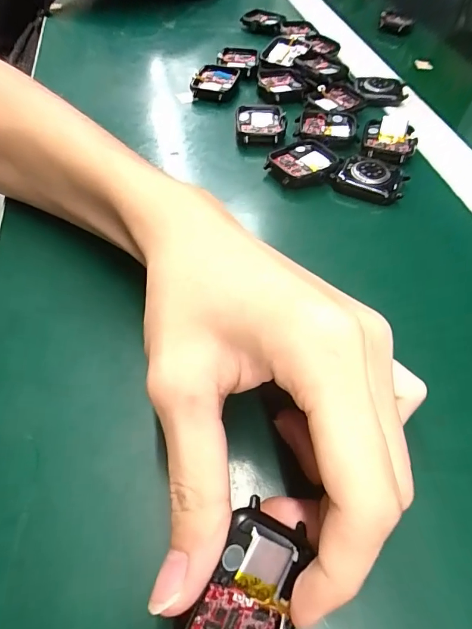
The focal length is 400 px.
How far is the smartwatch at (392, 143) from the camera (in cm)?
29.3
